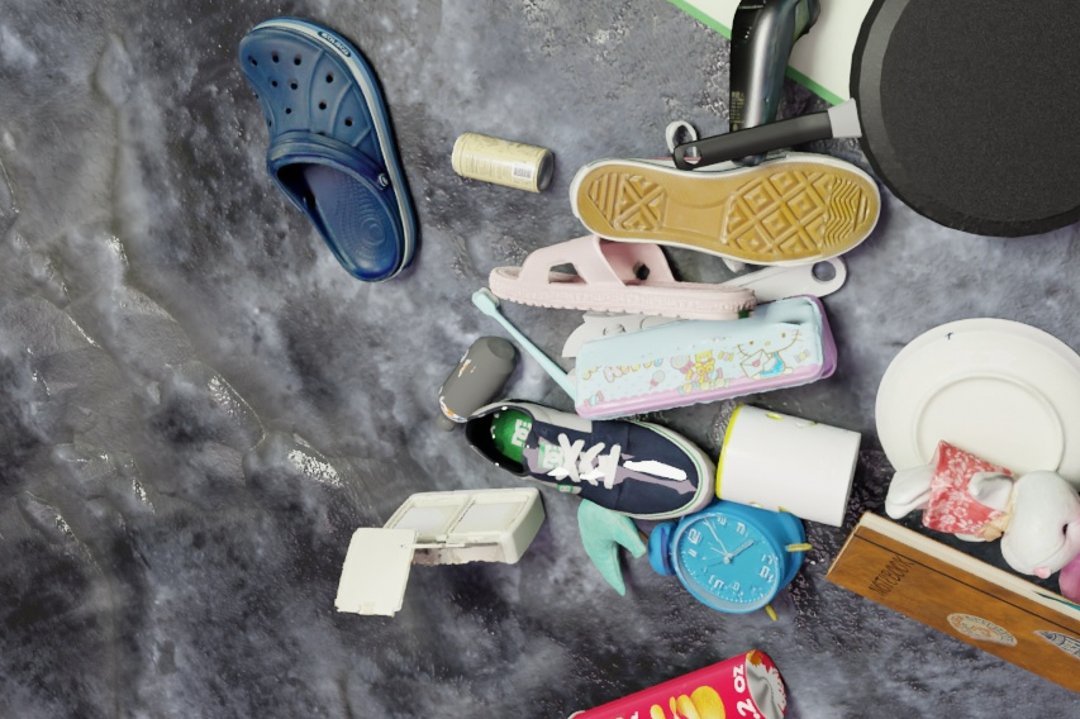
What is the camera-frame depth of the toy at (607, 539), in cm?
108.0
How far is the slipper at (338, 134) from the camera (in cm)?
102.4
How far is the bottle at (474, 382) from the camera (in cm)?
108.2
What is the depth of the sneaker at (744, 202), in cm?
92.0
